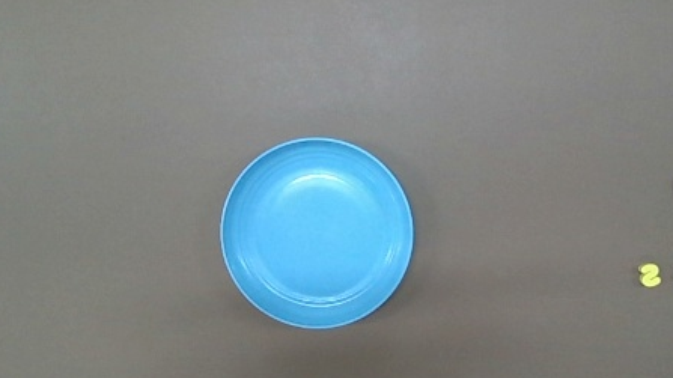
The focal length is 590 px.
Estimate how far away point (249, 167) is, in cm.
59.0
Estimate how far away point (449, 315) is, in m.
0.629
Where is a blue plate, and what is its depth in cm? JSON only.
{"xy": [315, 225], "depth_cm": 61.6}
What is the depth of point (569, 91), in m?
0.611
